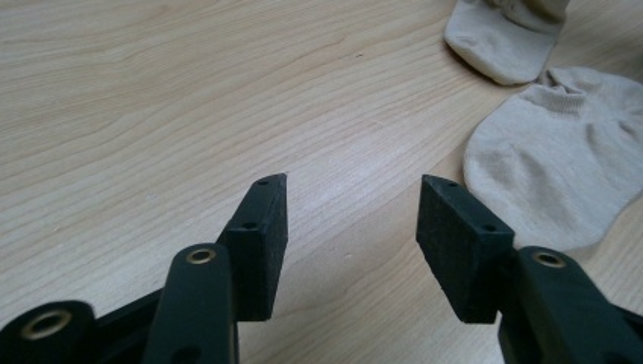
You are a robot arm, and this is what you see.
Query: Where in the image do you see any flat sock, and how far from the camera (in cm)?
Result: 554,166, 18.4 cm
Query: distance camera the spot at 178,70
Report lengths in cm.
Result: About 20.5 cm.
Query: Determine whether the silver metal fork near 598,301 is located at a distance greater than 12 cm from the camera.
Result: No silver metal fork visible.
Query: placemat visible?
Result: No.
